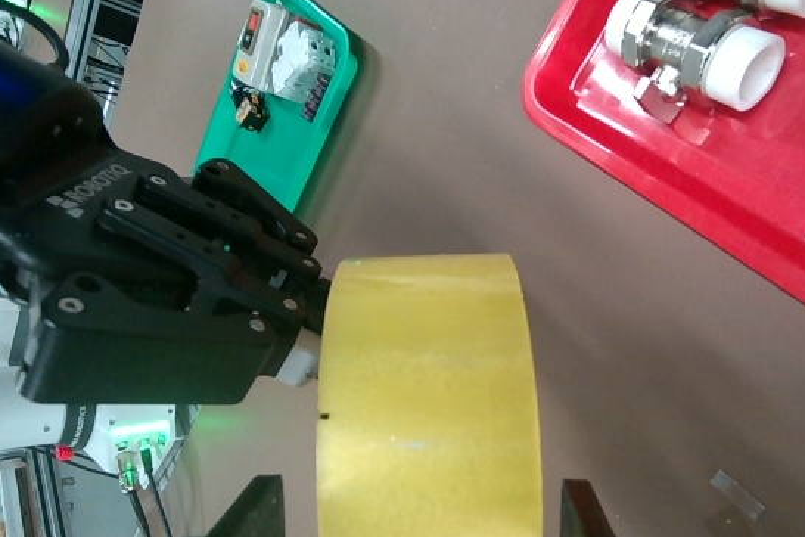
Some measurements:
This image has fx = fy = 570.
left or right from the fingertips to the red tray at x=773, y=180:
right
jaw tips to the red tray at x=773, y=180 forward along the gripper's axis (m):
0.177
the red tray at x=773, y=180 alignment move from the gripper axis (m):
0.192 right / 0.105 up
